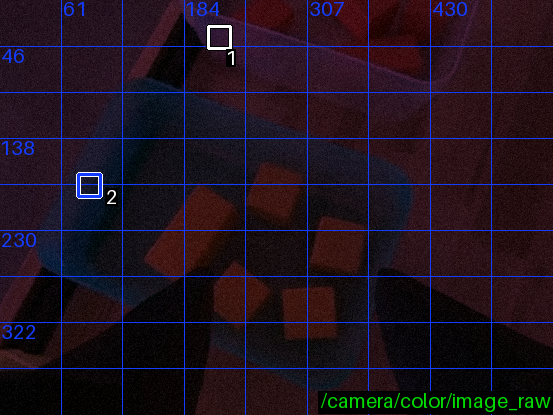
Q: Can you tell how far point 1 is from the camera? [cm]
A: 29.6 cm
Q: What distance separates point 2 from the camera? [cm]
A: 25.7 cm
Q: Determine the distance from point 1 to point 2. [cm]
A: 13.4 cm
